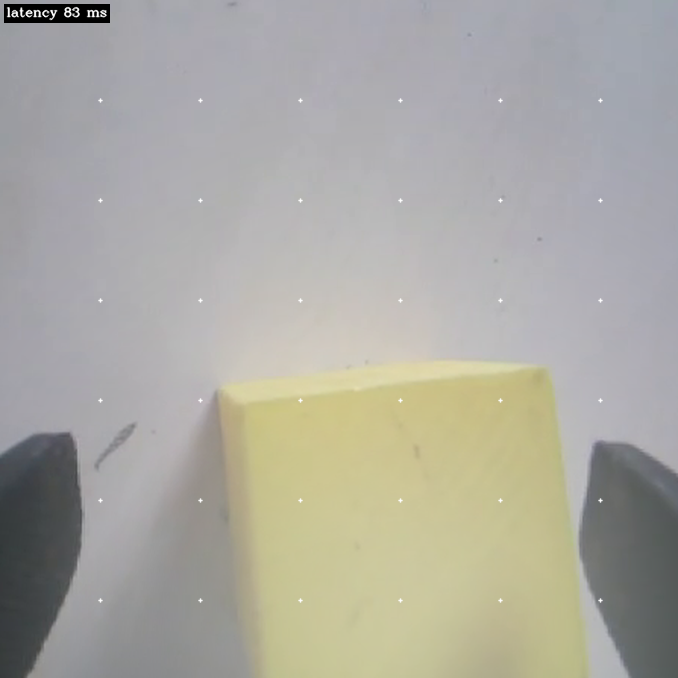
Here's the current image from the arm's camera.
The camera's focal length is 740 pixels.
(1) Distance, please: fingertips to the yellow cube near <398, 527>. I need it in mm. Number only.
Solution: 16
